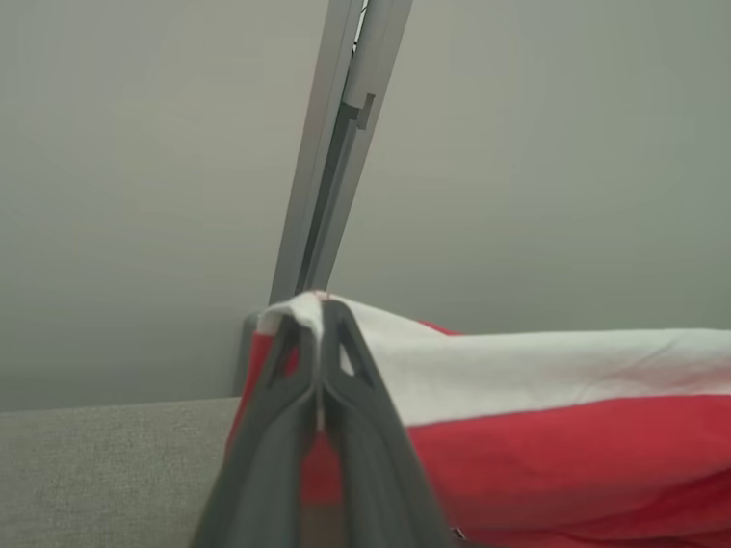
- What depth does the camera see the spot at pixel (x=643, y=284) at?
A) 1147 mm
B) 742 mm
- B)
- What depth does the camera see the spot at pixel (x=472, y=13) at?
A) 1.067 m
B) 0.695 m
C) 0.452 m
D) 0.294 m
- C)
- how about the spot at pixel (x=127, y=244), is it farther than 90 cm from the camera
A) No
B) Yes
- A)
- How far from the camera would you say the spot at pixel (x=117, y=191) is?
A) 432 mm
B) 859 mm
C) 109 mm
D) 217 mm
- A)
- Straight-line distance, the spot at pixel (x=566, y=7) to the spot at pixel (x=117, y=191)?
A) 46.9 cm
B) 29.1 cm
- A)
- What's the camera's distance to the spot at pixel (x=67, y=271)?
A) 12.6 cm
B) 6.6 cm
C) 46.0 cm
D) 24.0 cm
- C)
